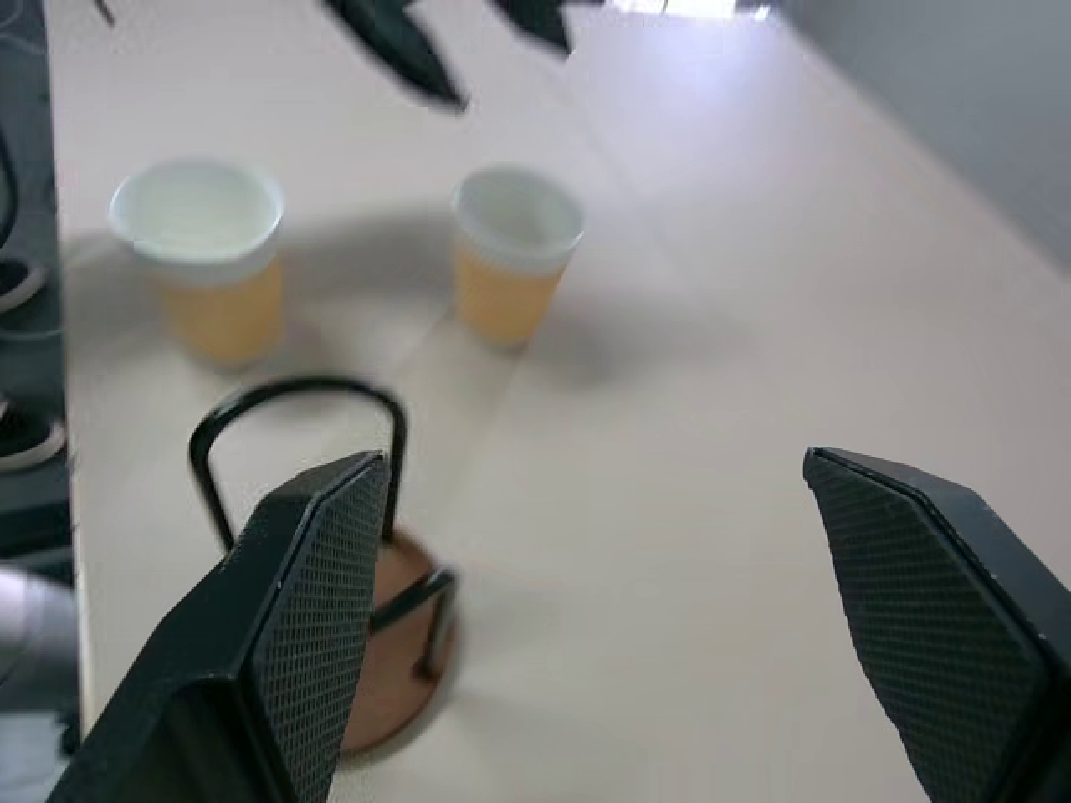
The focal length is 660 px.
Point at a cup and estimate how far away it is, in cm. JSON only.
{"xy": [519, 225], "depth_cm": 38.9}
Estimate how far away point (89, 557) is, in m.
0.282
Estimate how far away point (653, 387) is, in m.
0.417
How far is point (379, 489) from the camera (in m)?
0.099
